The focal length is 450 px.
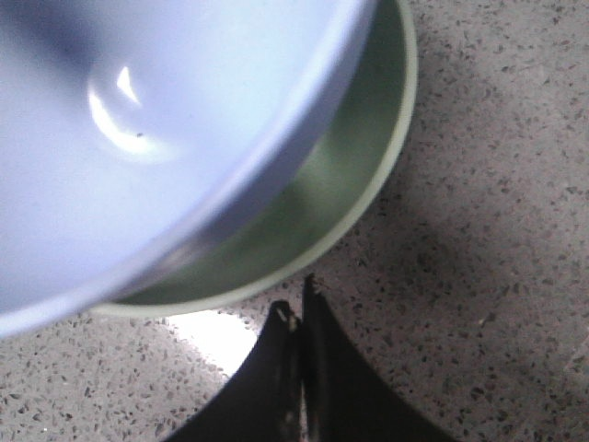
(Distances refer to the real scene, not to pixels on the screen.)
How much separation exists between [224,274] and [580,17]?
169 millimetres

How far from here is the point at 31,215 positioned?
4.91 inches

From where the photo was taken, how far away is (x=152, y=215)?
130 mm

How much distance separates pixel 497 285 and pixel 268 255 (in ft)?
0.266

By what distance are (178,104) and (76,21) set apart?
0.039 metres

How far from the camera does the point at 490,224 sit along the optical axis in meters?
0.163

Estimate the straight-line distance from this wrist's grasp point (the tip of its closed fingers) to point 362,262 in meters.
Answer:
0.054

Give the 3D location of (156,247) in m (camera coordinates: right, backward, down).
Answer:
(-0.021, -0.071, 0.006)

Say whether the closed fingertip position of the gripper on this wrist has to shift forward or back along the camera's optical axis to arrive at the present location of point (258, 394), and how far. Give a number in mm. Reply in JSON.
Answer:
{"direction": "back", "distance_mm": 43}

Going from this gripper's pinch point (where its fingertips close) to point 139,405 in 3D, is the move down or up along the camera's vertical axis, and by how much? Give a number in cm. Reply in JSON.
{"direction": "down", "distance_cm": 3.6}

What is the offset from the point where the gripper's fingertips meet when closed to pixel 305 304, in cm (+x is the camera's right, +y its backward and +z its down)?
(0.0, 0.7, -0.9)

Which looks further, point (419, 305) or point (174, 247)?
point (419, 305)

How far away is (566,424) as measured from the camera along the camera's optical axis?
0.482 feet

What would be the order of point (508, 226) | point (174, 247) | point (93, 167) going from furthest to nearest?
point (508, 226) → point (93, 167) → point (174, 247)

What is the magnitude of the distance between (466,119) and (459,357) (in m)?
0.087

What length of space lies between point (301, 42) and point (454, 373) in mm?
117

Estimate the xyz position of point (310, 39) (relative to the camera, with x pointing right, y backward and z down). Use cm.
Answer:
(0.5, -11.9, -4.5)

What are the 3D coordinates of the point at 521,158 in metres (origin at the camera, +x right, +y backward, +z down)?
(0.084, -0.168, -0.019)

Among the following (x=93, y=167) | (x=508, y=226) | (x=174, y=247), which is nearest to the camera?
(x=174, y=247)

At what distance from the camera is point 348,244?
16.6 cm

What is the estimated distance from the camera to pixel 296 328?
0.096 metres

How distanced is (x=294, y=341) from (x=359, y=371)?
1.7 centimetres

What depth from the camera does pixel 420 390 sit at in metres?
0.153

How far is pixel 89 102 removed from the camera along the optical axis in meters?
0.153

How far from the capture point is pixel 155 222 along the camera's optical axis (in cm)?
12.7

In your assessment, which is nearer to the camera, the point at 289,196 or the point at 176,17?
the point at 176,17

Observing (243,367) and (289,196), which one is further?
(289,196)
